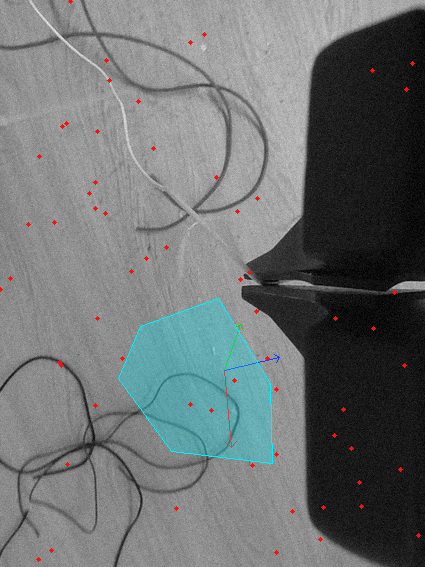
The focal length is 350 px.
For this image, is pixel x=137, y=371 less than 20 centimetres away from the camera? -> no
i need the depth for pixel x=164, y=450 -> 35.5 centimetres
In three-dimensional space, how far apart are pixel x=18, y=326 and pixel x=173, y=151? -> 21.9 centimetres
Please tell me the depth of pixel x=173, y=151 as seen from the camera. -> 30.3 centimetres
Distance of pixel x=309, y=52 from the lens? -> 29.1 centimetres
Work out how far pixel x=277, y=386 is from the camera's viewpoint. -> 34.6 centimetres
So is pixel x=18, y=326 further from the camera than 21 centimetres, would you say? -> yes
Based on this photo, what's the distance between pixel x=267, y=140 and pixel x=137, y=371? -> 24.7 centimetres
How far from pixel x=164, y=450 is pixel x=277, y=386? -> 13.4 centimetres
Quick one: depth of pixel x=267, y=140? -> 30.3 centimetres
